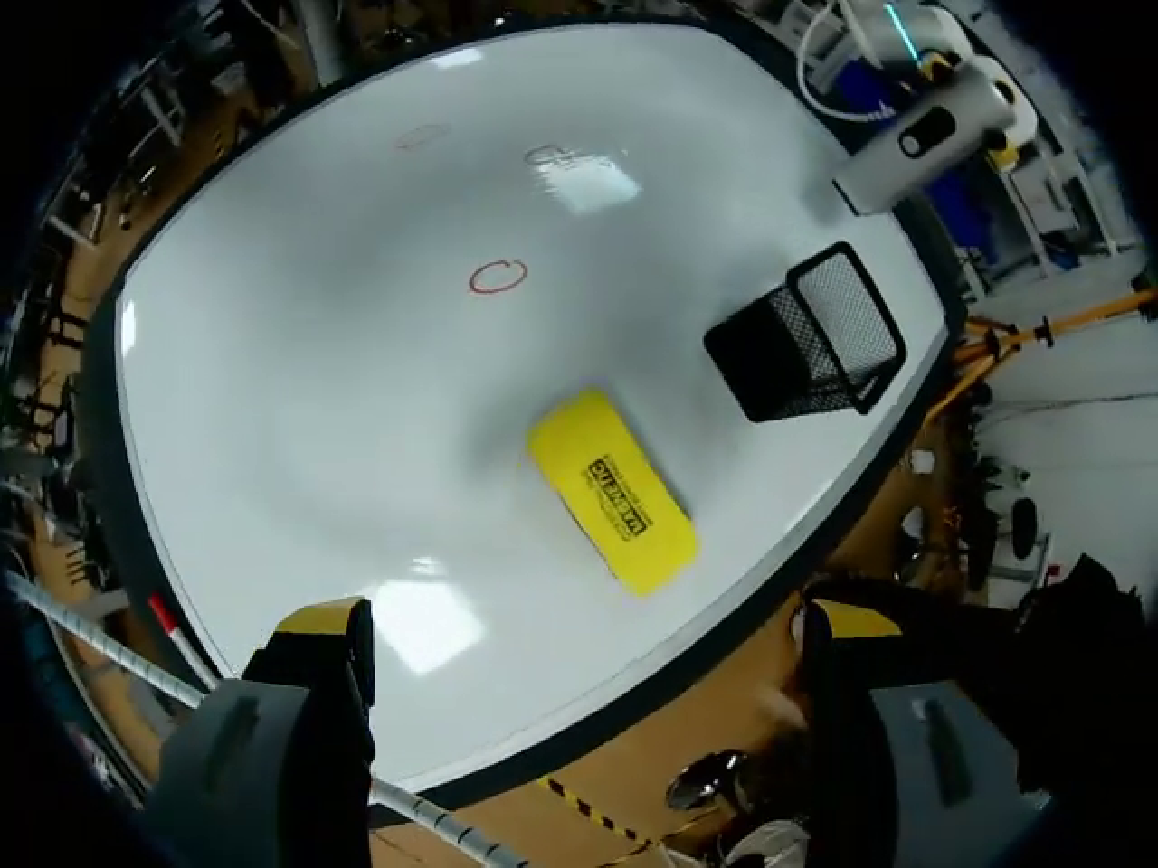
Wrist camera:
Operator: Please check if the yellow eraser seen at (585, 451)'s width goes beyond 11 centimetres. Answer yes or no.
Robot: No
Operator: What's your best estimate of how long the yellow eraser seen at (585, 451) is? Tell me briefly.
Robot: 11.1 centimetres, roughly.
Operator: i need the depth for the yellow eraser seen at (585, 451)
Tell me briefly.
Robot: 19.7 centimetres or so.
